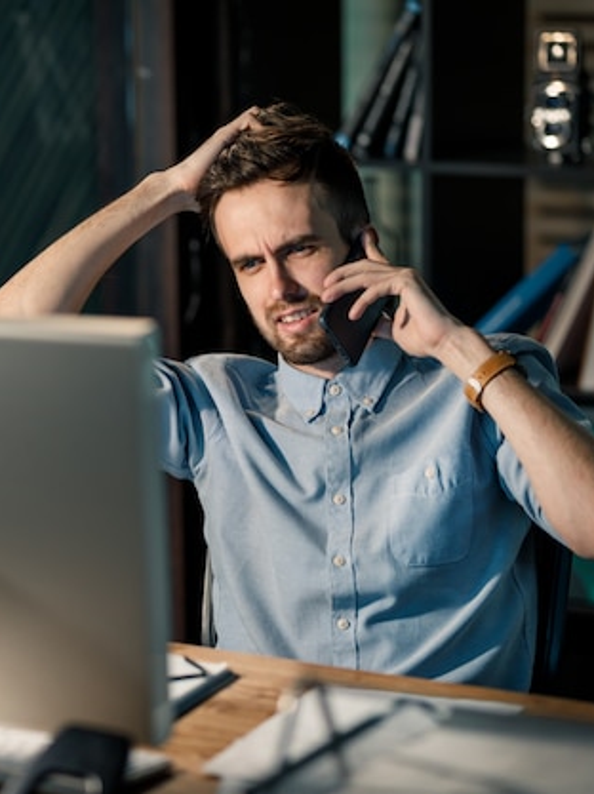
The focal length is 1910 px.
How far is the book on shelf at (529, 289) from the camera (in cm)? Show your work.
Opposite edges: (485, 334), (580, 247)
Real span ≈ 23.2 cm
Span in the image = √((580 − 485)² + (334 − 247)²) = 129 px
Distance from the camera = focal length × real span ÷ span in the image = 1910 × 23.2 ÷ 129 = 343.5 cm
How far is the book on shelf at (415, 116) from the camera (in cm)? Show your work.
Opposite edges: (423, 81), (405, 161)
Real span ≈ 15.0 cm
Span in the image = √((423 − 405)² + (161 − 81)²) = 82 px
Distance from the camera = focal length × real span ÷ span in the image = 1910 × 15.0 ÷ 82 = 349.4 cm
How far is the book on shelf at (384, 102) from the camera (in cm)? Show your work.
Opposite edges: (416, 26), (366, 161)
Real span ≈ 26.5 cm
Span in the image = √((416 − 366)² + (161 − 26)²) = 144 px
Distance from the camera = focal length × real span ÷ span in the image = 1910 × 26.5 ÷ 144 = 351.5 cm
